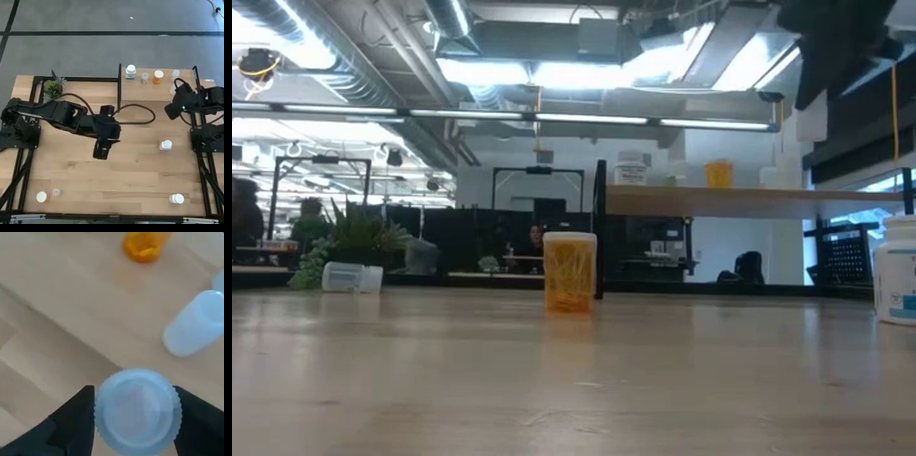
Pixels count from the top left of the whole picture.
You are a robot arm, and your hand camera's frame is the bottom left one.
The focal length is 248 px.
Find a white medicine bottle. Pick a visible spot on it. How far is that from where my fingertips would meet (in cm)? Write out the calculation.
Where the fingertips would meet: at (133, 396), depth ≈ 10.9 cm
White medicine bottle: at (136, 409), depth ≈ 8.7 cm
Forward = object depth - fingertip depth = 8.7 - 10.9 = -2.2 cm
Right of the fingertips ≈ -0.1 cm
Down from the fingertips ≈ 0.1 cm
Total distance = sqrt(forward^2 + right^2 + down^2) = sqrt((-2.2)^2 + (-0.1)^2 + 0.1^2) = 2.2 cm
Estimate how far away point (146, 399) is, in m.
0.087
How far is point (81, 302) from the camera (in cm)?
22.1
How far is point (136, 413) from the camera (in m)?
0.086
